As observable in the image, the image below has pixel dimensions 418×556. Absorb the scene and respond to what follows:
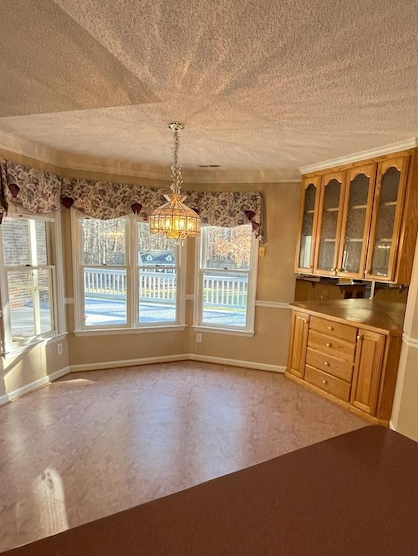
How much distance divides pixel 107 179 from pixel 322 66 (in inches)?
113

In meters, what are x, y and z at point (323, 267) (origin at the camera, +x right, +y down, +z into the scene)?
(1.20, -0.09, 3.78)

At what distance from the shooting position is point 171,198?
111 inches

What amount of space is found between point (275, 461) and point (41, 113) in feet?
9.00

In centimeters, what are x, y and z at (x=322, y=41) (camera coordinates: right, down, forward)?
(47, -96, 159)

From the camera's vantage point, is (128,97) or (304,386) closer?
(128,97)

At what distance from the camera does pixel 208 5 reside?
4.61ft

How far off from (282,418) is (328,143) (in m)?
2.39

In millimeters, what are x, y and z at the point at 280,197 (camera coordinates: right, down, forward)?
(817, -889, 4222)

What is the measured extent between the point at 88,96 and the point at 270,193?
8.00 feet

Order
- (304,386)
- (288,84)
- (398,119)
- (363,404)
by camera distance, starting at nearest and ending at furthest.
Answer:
(288,84) → (398,119) → (363,404) → (304,386)

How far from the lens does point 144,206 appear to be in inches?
166

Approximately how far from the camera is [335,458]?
696 millimetres

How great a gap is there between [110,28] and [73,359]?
341cm

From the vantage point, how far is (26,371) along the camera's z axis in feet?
11.5

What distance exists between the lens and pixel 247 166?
4034 millimetres

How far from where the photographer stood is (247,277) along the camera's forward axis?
4444 mm

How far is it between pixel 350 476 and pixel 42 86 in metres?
2.41

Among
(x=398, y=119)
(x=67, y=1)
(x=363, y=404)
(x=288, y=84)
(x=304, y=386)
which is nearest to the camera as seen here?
(x=67, y=1)

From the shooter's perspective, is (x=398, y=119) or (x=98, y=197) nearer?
(x=398, y=119)

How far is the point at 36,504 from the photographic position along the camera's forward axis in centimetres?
197

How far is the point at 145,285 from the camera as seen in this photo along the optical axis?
4.43 meters
